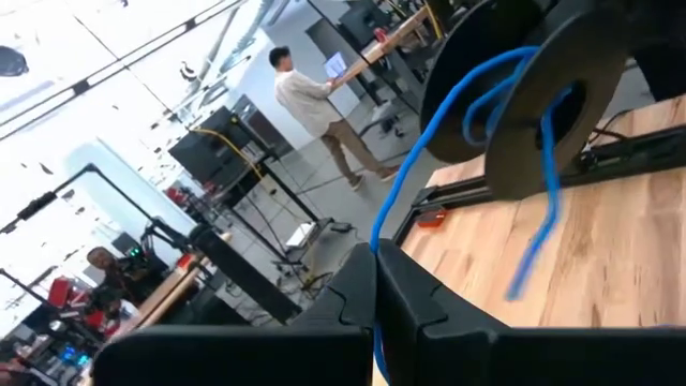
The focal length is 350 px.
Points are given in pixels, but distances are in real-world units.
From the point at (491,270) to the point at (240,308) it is 2.5 metres.
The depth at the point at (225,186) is 2.8 metres.
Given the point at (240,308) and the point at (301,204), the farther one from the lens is the point at (301,204).
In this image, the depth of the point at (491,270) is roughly 0.6 metres.
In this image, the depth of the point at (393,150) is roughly 3.8 metres.
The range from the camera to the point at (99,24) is 3.3 metres.
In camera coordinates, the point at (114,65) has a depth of 3.3 metres.
